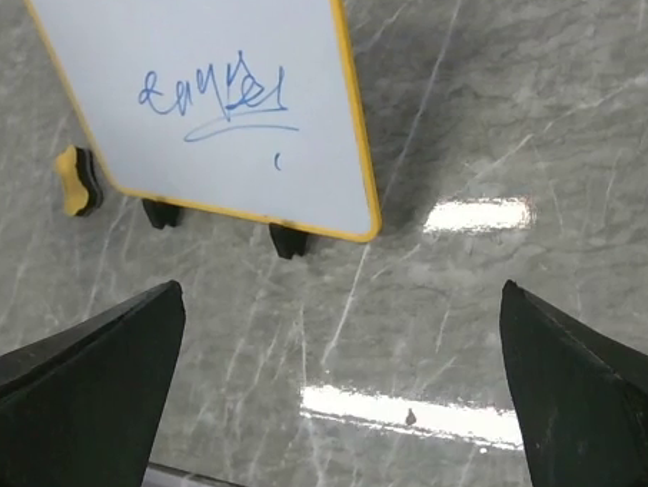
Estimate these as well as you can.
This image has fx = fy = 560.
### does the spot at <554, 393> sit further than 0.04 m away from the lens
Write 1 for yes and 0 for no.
1

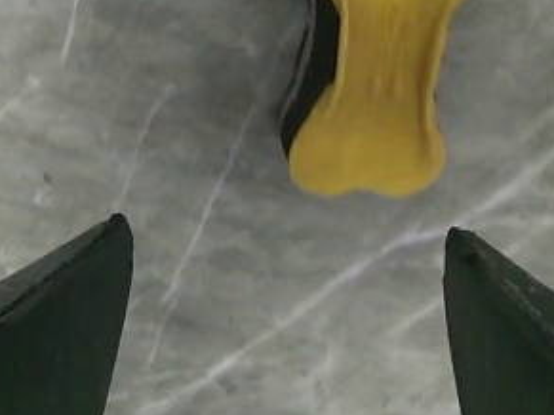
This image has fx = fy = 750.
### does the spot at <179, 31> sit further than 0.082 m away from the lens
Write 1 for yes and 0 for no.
1

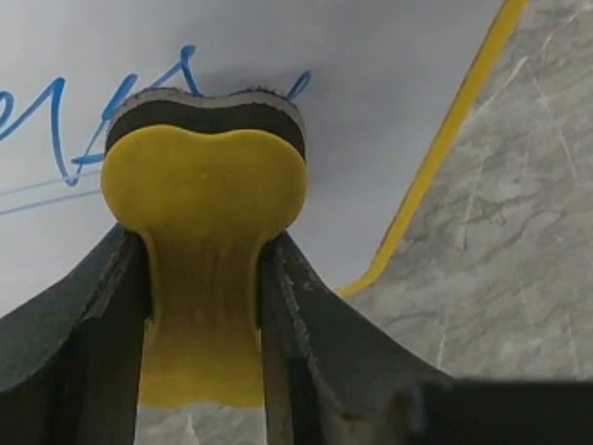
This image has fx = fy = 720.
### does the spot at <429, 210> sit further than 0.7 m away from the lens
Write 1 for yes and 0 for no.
0

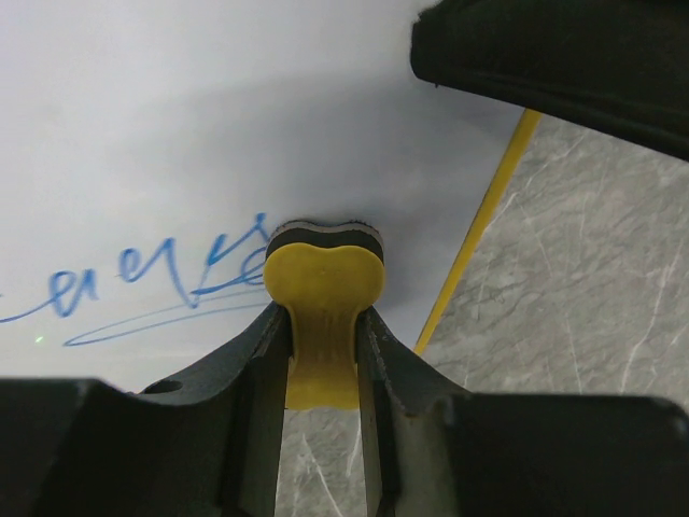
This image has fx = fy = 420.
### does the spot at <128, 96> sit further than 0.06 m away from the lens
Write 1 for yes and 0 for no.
1

